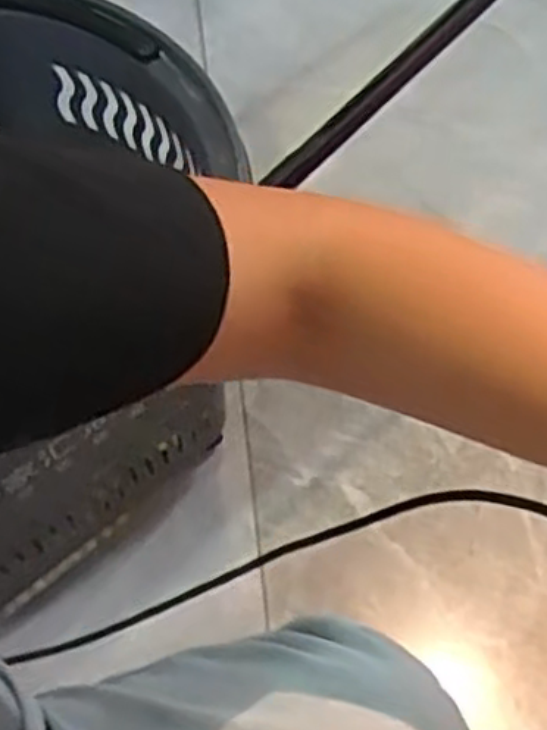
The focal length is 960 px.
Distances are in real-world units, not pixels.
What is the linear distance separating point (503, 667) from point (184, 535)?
31.3 centimetres

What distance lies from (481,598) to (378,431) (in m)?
0.189

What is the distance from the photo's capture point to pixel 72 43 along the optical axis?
2.557ft

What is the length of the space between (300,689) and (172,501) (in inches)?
20.30

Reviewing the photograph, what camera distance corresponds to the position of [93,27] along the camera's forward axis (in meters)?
0.767

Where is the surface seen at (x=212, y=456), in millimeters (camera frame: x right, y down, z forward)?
(-60, 88, 961)

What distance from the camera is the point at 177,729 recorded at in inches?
17.24

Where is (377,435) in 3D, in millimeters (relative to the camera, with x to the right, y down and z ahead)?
(104, 69, 970)

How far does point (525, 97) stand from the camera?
126.5 cm

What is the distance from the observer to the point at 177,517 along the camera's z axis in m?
0.944

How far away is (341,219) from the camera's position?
1.046ft

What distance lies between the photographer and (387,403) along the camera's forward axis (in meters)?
0.340

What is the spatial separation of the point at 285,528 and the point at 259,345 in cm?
64.4

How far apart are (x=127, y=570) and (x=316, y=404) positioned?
0.805ft

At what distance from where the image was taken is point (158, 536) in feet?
3.076

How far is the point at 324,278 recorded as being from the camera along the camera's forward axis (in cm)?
30.8

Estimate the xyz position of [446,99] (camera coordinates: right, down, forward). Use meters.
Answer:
(0.225, -0.347, 1.223)
